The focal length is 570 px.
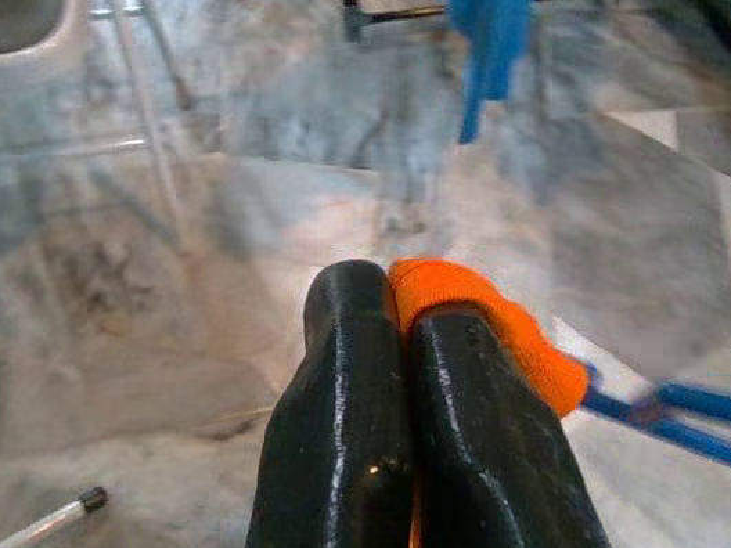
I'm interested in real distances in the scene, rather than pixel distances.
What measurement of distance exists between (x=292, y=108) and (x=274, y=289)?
1.238ft

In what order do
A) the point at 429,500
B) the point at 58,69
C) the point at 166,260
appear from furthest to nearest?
the point at 166,260, the point at 58,69, the point at 429,500

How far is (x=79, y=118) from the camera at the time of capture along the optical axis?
1025 mm

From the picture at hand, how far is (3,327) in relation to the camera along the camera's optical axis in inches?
33.54

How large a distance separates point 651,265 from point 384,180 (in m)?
0.466

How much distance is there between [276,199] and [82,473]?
1.665ft

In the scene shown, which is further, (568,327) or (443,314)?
(568,327)

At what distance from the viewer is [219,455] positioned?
786mm

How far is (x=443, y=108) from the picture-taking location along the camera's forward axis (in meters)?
1.062

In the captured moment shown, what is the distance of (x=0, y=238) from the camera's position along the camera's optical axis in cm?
90.9

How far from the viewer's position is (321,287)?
8.7cm

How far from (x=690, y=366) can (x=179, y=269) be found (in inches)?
31.72

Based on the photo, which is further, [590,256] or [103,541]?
[590,256]

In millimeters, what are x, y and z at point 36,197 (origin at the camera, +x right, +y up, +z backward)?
(-565, 132, -946)

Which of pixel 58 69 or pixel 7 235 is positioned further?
pixel 7 235

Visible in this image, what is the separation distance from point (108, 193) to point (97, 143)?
11.8 centimetres

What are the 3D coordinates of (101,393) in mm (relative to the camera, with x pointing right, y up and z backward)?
(-389, -176, -819)

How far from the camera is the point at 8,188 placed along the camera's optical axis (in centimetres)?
95.1

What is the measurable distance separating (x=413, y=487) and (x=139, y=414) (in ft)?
2.750

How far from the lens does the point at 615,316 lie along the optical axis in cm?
88.1

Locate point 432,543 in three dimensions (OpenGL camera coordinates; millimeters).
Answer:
(8, -31, -66)

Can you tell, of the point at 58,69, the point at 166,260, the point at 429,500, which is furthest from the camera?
the point at 166,260

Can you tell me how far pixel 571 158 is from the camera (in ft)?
3.332
